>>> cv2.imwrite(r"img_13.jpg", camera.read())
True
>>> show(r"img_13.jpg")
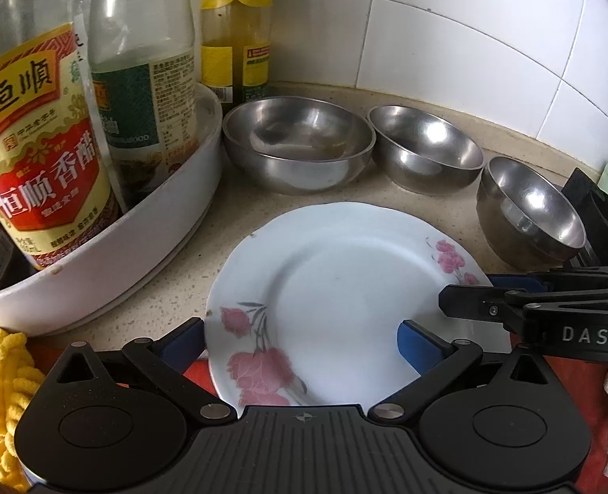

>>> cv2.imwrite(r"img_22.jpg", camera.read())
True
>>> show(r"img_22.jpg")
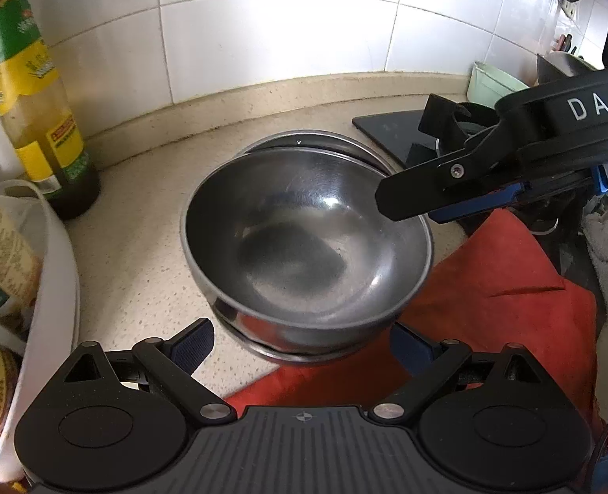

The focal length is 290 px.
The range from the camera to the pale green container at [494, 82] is 37.2 cm.
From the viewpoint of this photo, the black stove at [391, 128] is 35.2 cm away.
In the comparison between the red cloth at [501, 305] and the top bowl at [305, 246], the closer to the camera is the top bowl.
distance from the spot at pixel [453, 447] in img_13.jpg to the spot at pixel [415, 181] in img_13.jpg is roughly 21.1 cm
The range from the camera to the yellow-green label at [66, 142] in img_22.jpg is 18.6 cm.
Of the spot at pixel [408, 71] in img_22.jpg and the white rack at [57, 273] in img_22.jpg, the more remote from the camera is the spot at pixel [408, 71] in img_22.jpg.
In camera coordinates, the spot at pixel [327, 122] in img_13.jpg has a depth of 23.6 cm.
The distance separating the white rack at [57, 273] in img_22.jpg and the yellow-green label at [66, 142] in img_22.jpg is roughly 12.3 cm.
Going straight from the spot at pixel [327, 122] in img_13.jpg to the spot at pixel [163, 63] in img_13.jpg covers 15.3 cm.
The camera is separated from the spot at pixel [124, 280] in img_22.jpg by 19.9 cm.
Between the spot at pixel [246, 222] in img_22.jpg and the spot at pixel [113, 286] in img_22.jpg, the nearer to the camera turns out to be the spot at pixel [246, 222] in img_22.jpg.
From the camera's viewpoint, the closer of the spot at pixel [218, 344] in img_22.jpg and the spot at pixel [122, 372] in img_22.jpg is the spot at pixel [122, 372] in img_22.jpg.
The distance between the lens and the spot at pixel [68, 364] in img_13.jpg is 6.6 cm.
